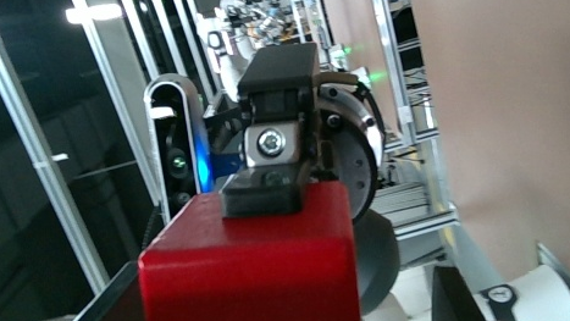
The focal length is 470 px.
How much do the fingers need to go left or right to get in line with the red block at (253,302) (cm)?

left by 0.8

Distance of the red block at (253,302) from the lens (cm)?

11.7

